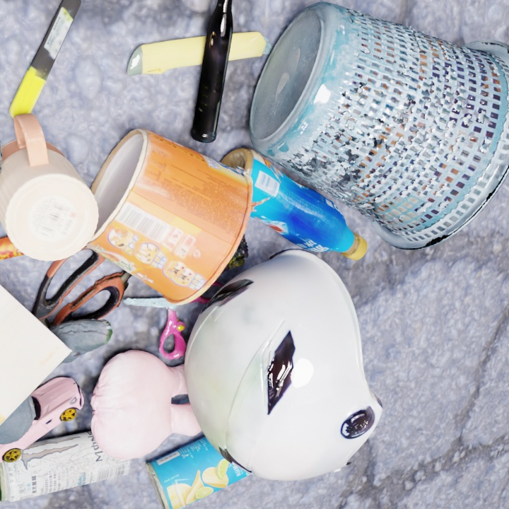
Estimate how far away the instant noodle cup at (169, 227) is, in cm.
61.7
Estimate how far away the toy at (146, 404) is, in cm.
74.9
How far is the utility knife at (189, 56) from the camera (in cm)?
63.5
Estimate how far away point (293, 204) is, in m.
0.70
